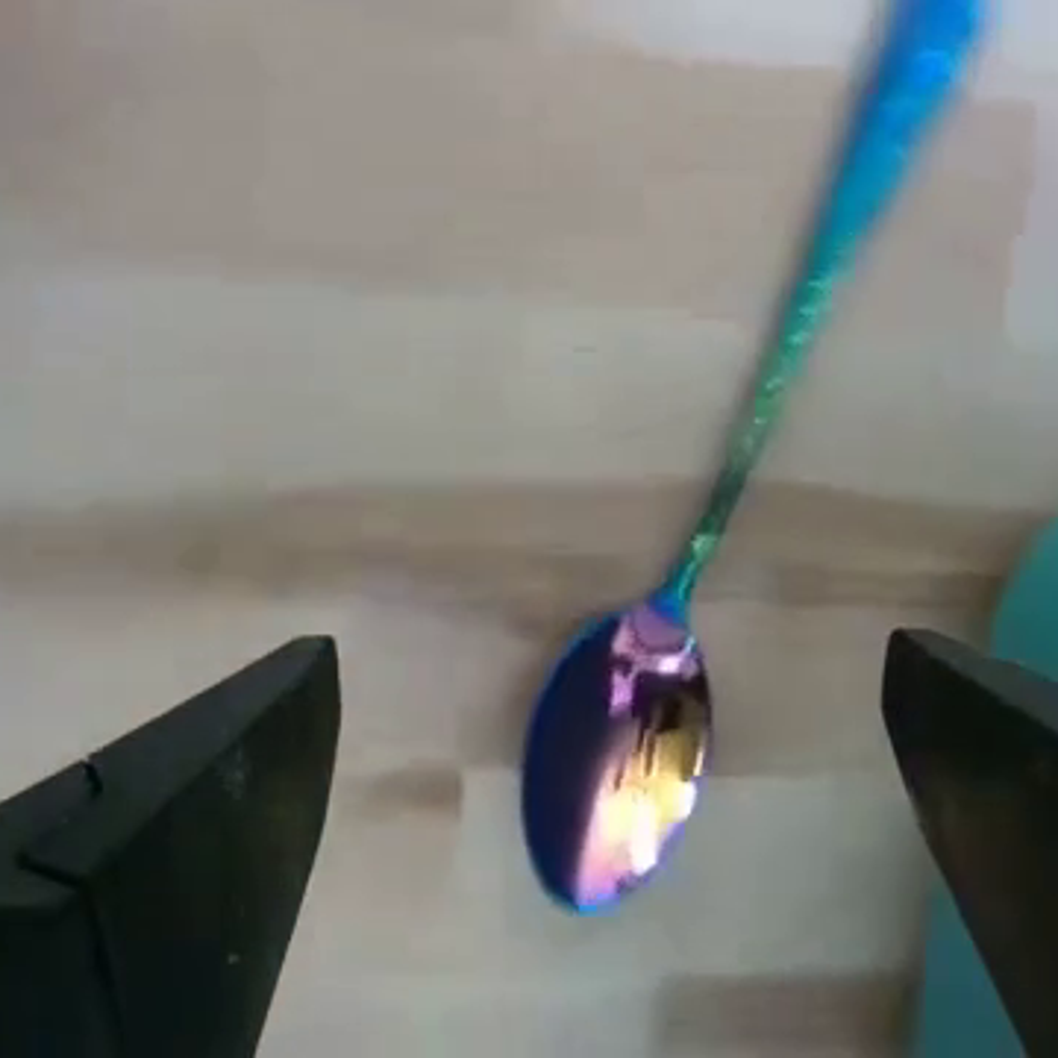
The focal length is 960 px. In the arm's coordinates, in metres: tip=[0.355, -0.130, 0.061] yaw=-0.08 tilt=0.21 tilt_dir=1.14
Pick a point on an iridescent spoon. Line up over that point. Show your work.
Iridescent spoon: at (621, 747)
Spot straight below the gripper: (571, 549)
Gap right in the image ≈ 0.008 m
Gap up in the image ≈ -0.035 m
Image right, in the arm's axes = (cos(yaw), sin(yaw)) = (cos(-0.08), sin(-0.08)) = (0.997, -0.080)
Image up, in the arm's axes = (-sin(yaw), cos(yaw)) = (0.080, 0.997)
Move = gap right × image right + gap up × image up = 0.008 × (0.997, -0.080) + (-0.035) × (0.080, 0.997) = (0.005, -0.036) m
New position = tip + move = (0.355, -0.130) + (0.005, -0.036) = (0.360, -0.166) m
Distance to move = √(0.005² + (-0.036)²) = 0.036 m
Already lined up (within 0.02 m)? 0.036 ≥ 0.02, so no
